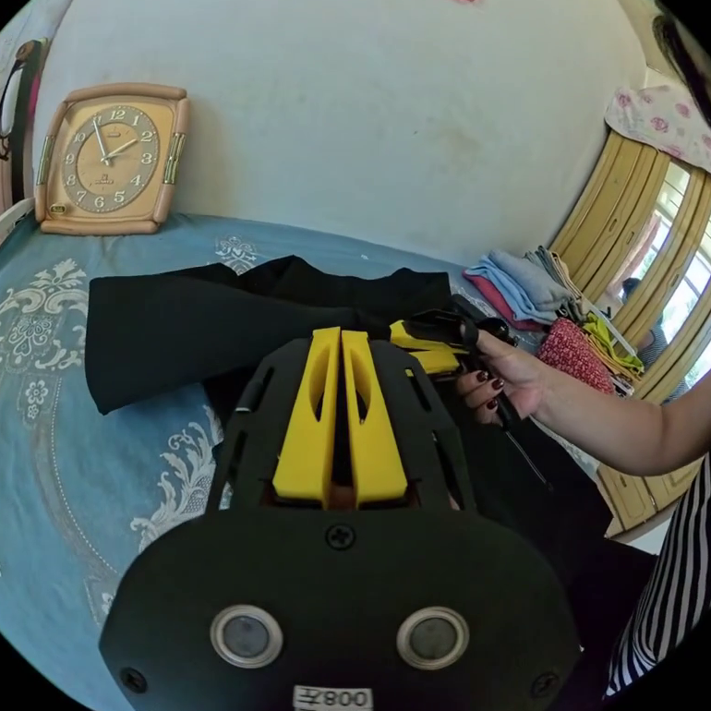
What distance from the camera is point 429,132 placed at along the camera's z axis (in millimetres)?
677

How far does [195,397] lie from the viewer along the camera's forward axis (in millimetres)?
291

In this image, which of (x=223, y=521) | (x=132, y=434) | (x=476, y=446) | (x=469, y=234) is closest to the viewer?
(x=223, y=521)

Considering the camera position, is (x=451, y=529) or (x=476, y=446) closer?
(x=451, y=529)

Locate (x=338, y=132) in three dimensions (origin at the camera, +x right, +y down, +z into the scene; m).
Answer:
(-0.042, -0.663, 0.595)

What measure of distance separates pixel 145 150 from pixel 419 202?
3.061ft

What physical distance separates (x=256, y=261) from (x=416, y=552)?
0.617m

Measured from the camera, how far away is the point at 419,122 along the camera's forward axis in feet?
2.089

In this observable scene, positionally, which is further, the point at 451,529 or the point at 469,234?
the point at 469,234

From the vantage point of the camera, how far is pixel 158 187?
16.88 inches

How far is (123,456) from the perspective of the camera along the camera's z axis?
20.2 cm

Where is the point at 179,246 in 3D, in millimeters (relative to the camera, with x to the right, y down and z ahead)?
(-406, -250, 479)

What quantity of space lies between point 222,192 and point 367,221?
51.2 cm

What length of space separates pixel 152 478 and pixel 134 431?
63mm

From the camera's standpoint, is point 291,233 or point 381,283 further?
point 291,233

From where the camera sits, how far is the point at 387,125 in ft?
2.032

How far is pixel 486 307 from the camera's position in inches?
38.28

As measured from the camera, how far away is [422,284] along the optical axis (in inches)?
22.89

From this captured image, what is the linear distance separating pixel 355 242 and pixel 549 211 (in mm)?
1394

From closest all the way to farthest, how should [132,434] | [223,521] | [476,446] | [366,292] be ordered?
1. [223,521]
2. [132,434]
3. [476,446]
4. [366,292]

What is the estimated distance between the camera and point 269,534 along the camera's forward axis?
0.158ft

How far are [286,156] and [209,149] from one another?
0.745ft

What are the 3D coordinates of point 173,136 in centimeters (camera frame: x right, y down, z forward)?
(-42.3, -51.0, 36.8)
